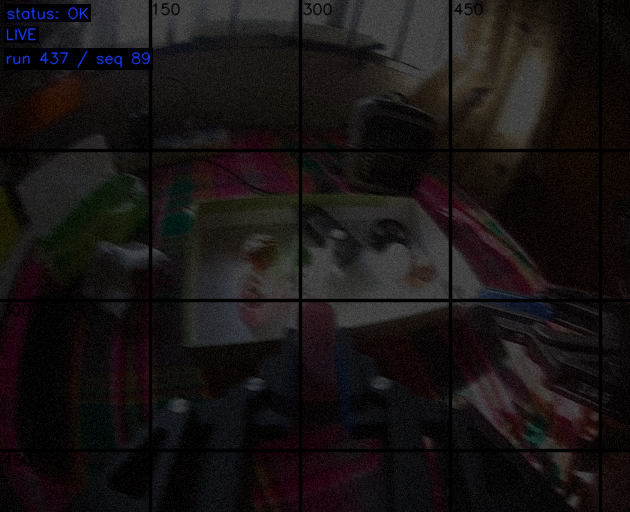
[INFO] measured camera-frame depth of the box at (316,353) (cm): 10.2
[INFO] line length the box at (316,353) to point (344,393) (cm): 2.9
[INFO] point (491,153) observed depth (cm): 67.9
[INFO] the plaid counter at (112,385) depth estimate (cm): 11.7
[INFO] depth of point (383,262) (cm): 22.9
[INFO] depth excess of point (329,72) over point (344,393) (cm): 40.5
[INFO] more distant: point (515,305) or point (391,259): point (391,259)
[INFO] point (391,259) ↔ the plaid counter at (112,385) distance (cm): 25.5
